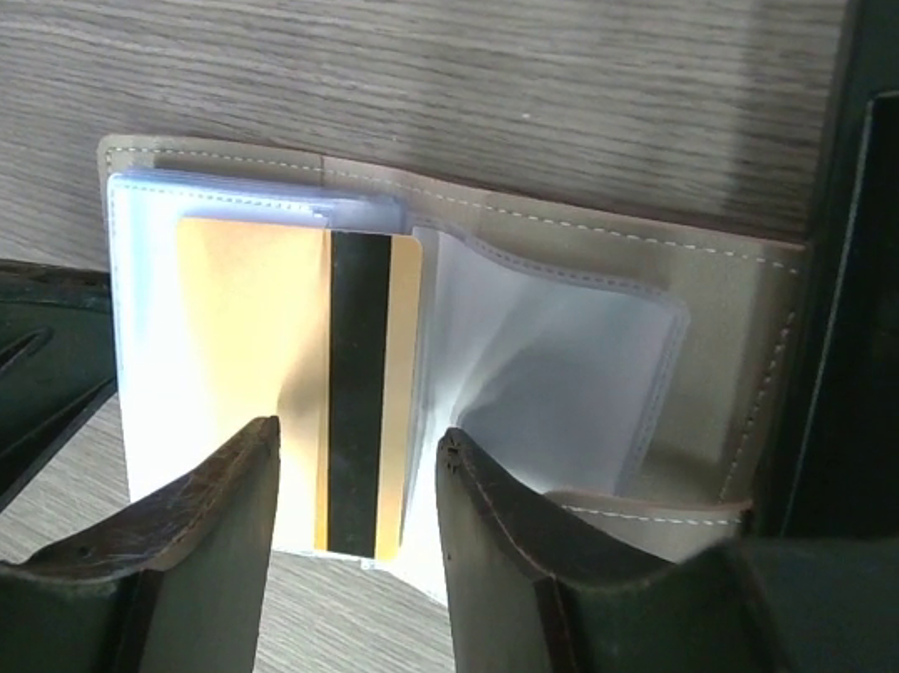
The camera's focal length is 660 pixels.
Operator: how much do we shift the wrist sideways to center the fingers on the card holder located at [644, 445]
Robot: Right: 0.059 m
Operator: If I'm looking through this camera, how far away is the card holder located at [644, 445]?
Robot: 0.131 m
